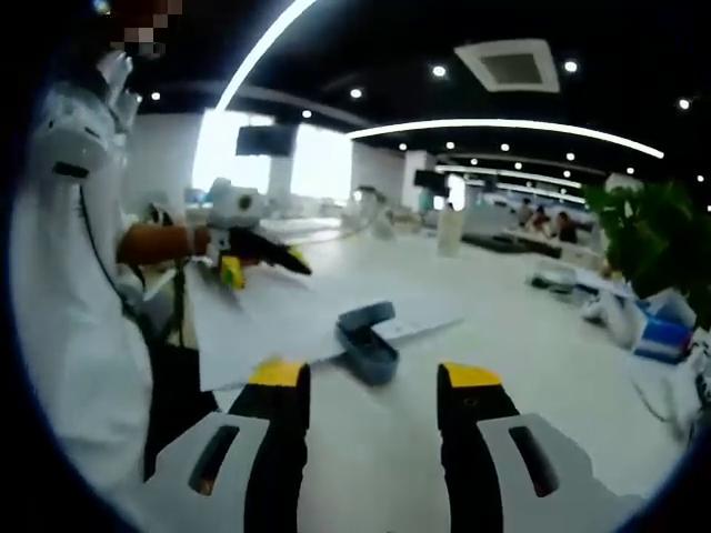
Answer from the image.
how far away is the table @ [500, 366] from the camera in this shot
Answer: Roughly 6.8 in
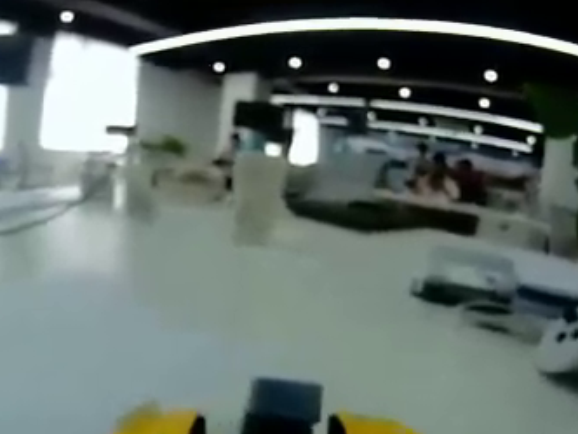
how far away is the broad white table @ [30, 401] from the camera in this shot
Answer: Roughly 5.0 in
